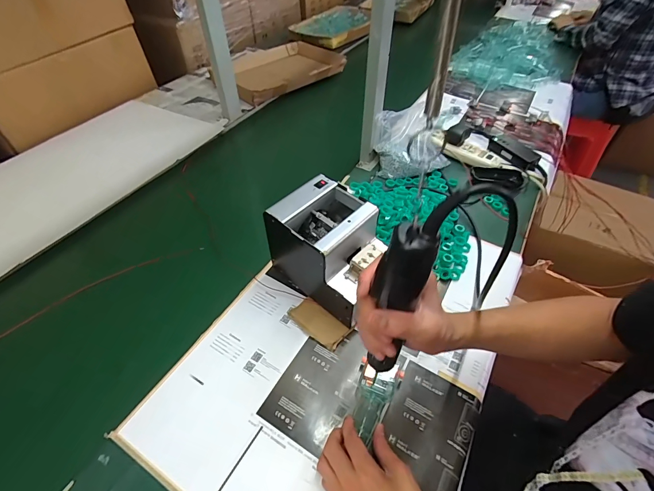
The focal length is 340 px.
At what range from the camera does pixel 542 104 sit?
1.06 metres

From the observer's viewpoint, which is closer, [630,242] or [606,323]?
[606,323]

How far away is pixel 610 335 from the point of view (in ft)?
1.31

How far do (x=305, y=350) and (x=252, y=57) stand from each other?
129.5cm

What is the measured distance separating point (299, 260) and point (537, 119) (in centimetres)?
86.0

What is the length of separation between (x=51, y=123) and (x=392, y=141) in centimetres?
106.6

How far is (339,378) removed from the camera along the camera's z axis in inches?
19.72

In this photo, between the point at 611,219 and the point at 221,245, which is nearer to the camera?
the point at 221,245

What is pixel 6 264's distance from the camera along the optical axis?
706 millimetres

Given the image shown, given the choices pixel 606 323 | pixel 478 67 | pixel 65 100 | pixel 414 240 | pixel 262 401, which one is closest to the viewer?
pixel 414 240

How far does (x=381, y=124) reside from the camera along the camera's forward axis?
0.77 m

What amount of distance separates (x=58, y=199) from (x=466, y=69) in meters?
1.32

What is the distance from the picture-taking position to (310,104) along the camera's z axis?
119.3cm

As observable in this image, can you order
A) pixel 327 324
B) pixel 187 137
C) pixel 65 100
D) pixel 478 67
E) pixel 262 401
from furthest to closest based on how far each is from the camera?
1. pixel 478 67
2. pixel 65 100
3. pixel 187 137
4. pixel 327 324
5. pixel 262 401

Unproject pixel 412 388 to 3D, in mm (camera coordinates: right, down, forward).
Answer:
(124, 208, 495)

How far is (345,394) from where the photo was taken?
485mm

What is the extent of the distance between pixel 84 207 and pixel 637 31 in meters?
1.93

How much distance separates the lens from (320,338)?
53.5cm

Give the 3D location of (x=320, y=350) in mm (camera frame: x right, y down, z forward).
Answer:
(-10, 162, 527)

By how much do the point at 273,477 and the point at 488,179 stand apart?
2.392 feet

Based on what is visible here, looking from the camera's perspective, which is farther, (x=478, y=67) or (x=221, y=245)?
(x=478, y=67)

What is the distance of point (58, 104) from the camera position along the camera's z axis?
1.07 metres

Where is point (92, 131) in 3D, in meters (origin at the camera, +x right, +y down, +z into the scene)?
(-0.662, -0.323, 0.964)
